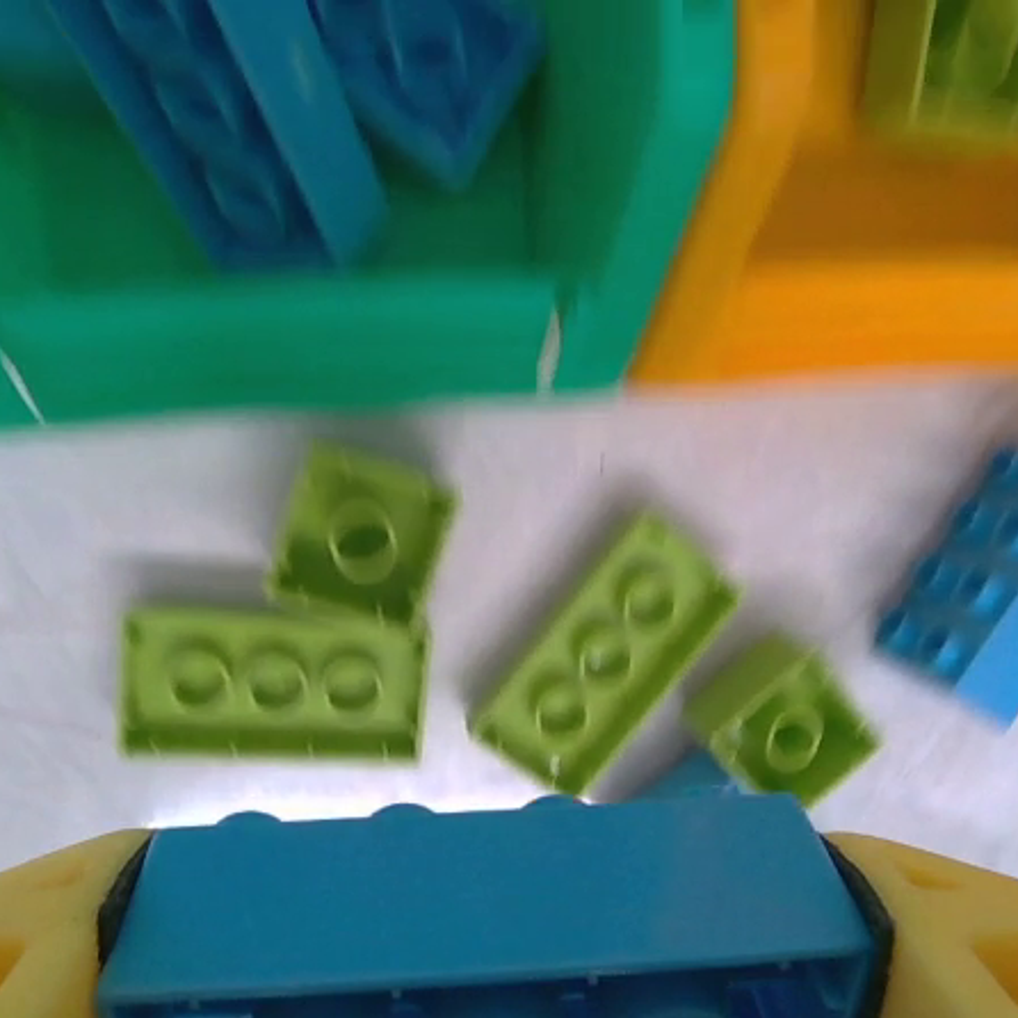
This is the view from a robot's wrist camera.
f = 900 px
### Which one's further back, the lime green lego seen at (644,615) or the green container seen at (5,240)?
The lime green lego.

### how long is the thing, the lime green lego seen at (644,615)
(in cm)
About 6.4 cm.

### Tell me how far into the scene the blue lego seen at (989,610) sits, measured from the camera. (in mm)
About 201 mm.

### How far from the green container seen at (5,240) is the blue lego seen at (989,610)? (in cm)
About 21.3 cm.

